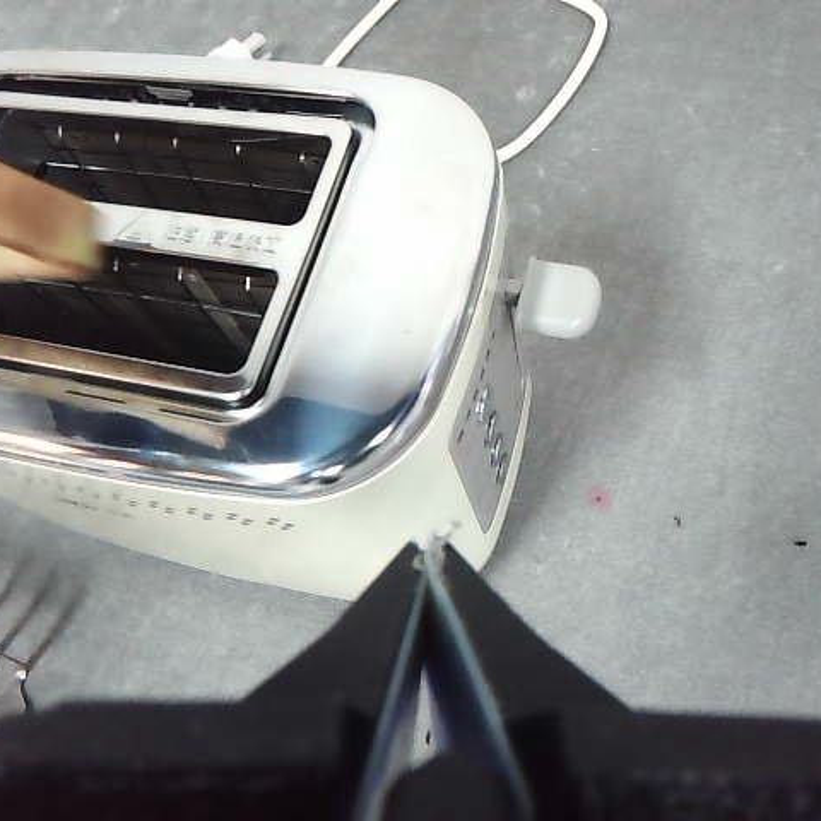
[request] Tell me how wide the white lever knob @ <561, 295> is. A rough figure will do.
[reply] 28 mm
[request] Distance of the white lever knob @ <561, 295> from the lens? A rough figure will do.
[reply] 270 mm
